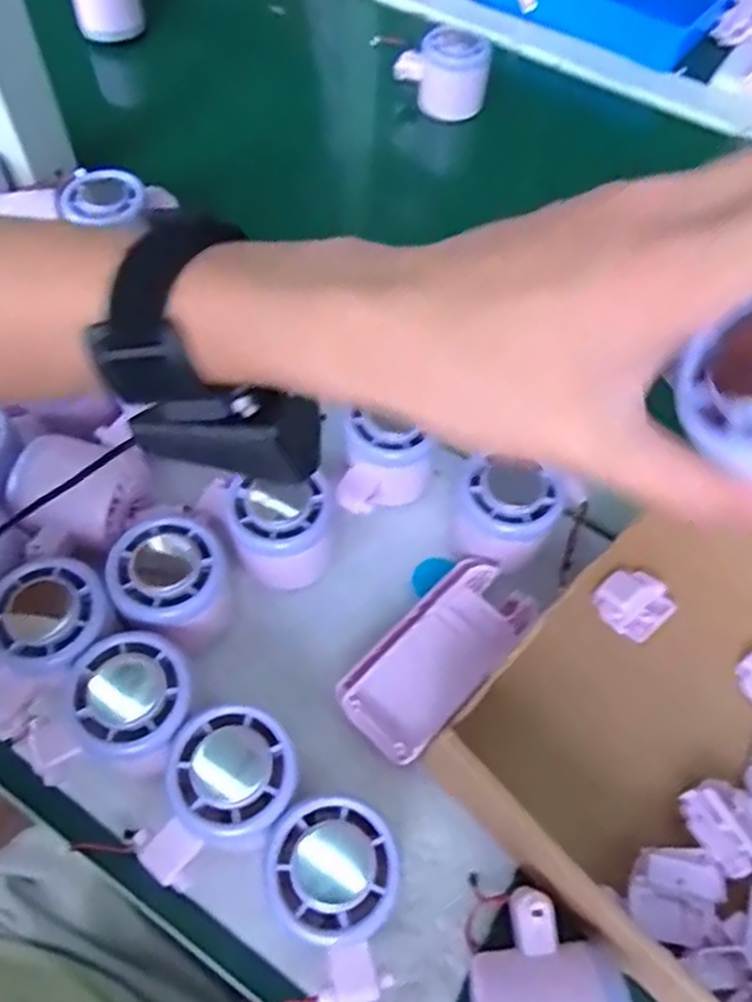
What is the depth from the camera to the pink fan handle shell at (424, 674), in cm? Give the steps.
Edges: (499, 568), (349, 721)
Physical size across the view ≈ 10.7 cm
Size in pixels = √((499 − 349)² + (721 − 568)²) = 214 px
Focal length ≈ 750 px
Distance from the camera = focal length × physical size ÷ size in pixels = 750 × 10.7 ÷ 214 = 37.5 cm
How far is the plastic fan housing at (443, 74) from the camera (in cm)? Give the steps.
Edges: (393, 73), (489, 73)
Physical size across the view ≈ 8.6 cm
Size in pixels = 489 − 393 = 96 px
Distance from the camera = focal length × physical size ÷ size in pixels = 750 × 8.6 ÷ 96 = 67.2 cm
